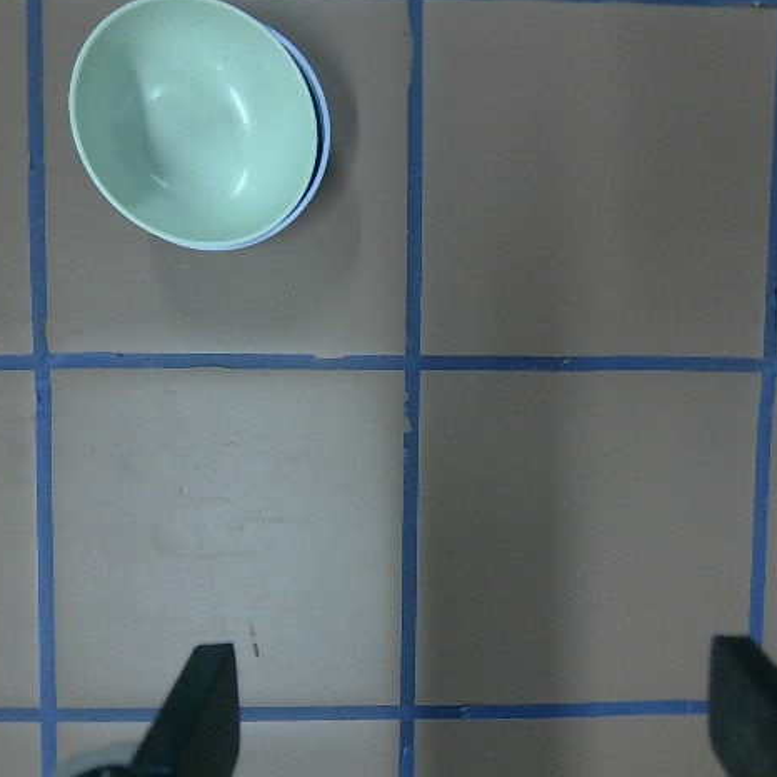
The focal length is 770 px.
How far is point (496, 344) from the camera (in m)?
0.515
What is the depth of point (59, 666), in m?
0.518
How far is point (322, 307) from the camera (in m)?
0.509
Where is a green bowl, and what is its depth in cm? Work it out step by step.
Position in the image: (194, 125)
Edge pixels: (105, 197), (279, 44)
Size in pixels = √((279 − 105)² + (197 − 44)²) = 232 px
True size ≈ 13.3 cm
Distance from the camera = focal length × true size ÷ size in pixels = 770 × 13.3 ÷ 232 = 44.1 cm
